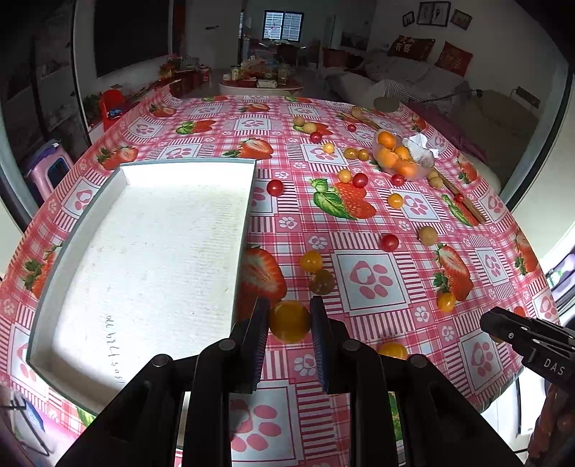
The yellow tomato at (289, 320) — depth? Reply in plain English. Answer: The yellow tomato at (289, 320) sits about 10.4 cm away.
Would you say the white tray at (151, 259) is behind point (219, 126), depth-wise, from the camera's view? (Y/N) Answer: N
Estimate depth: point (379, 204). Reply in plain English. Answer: Close to 28.6 cm.
